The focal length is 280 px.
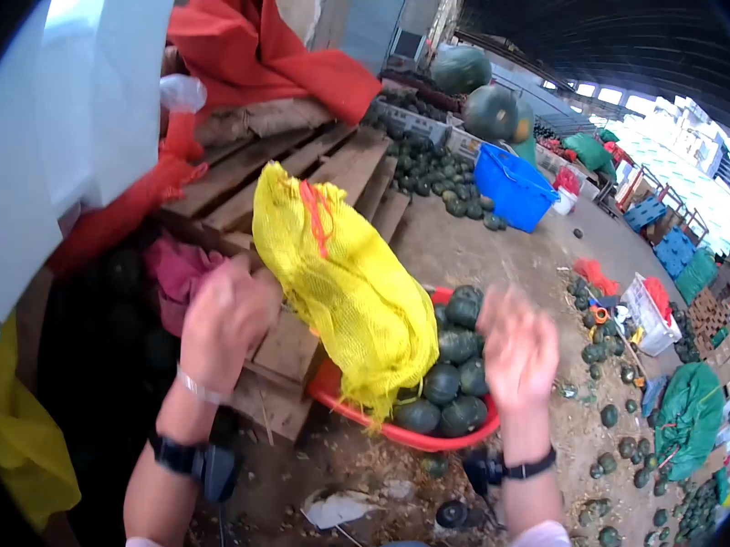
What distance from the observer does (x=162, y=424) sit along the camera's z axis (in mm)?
188

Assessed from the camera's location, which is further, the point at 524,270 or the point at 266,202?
the point at 524,270

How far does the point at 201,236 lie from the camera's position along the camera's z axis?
489 millimetres

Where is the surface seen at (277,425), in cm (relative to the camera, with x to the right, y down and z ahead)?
(-17.3, 29.9, 47.5)

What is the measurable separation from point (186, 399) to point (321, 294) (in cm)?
31.6

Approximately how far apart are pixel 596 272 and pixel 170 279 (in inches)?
77.90

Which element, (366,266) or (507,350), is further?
(366,266)

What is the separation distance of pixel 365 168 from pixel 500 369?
704 mm

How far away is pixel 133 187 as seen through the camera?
0.460m

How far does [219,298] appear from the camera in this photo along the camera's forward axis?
229mm

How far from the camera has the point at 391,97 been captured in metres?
1.998

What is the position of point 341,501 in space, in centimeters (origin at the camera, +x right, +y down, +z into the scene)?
(-5.8, 50.5, 46.8)

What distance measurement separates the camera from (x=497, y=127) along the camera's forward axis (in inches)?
15.91

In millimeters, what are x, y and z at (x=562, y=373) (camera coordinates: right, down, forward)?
(795, 415, 877)

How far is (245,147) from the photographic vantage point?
0.725 meters

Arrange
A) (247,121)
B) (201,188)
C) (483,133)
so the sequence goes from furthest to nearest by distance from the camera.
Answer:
(247,121) → (201,188) → (483,133)

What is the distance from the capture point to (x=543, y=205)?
4.880 feet

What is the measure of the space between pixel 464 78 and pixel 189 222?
0.600 m

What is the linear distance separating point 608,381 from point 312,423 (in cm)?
129.8

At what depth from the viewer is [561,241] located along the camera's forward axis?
166.4 centimetres

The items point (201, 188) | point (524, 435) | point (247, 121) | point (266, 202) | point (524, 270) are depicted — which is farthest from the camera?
point (524, 270)

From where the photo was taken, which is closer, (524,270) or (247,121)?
(247,121)

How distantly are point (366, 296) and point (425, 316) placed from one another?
0.360ft
